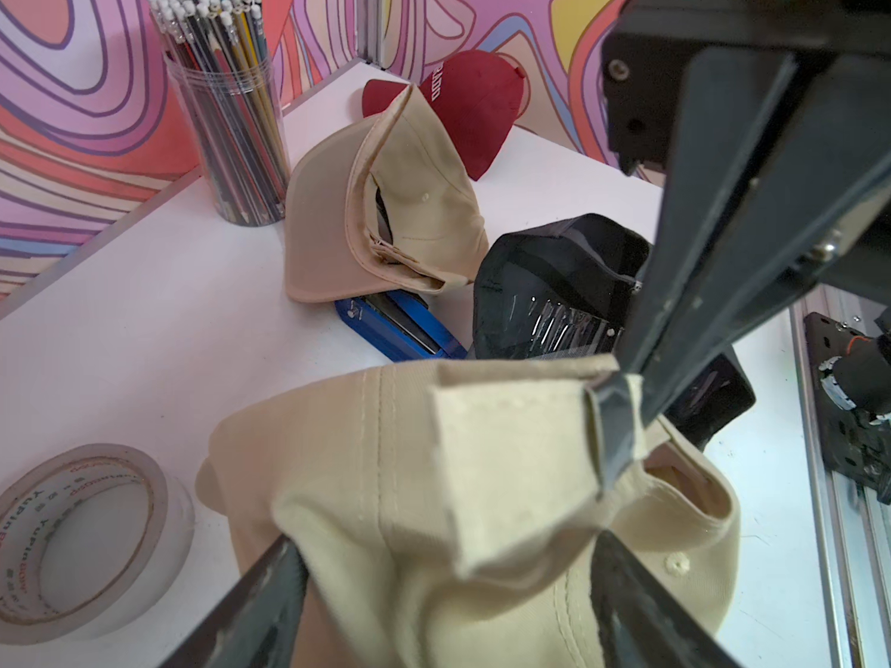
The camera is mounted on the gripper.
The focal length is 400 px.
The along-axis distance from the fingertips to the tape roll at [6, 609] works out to 65 millimeters.
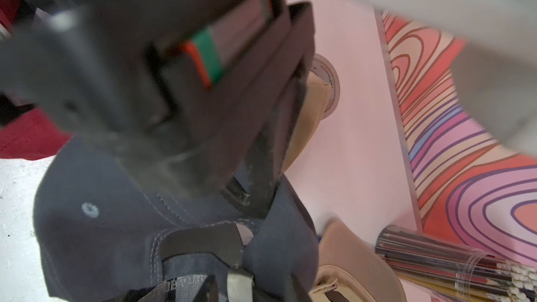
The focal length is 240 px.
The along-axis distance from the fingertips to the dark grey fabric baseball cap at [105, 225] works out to 38 millimeters.
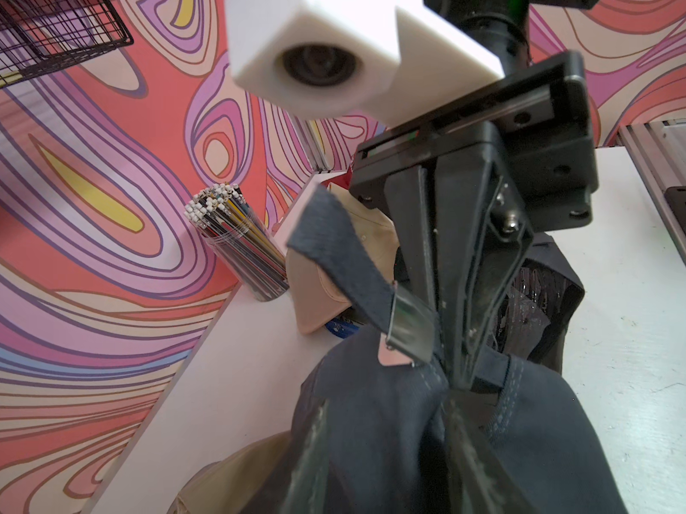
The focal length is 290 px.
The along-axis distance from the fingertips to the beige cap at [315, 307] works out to 299 millimeters.
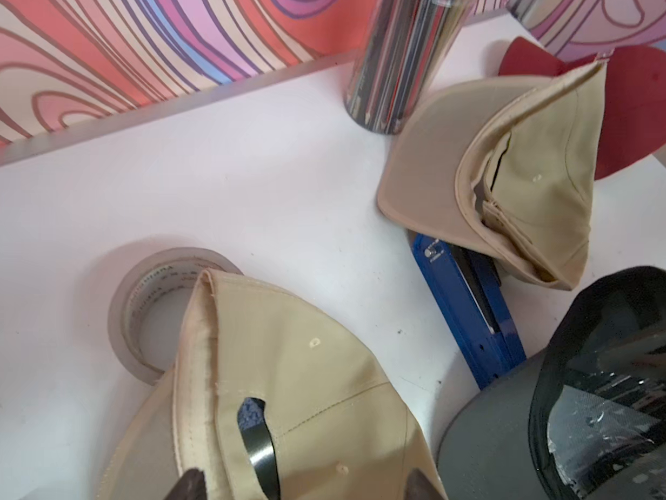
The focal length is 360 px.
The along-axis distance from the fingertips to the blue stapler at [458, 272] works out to 239 millimeters.
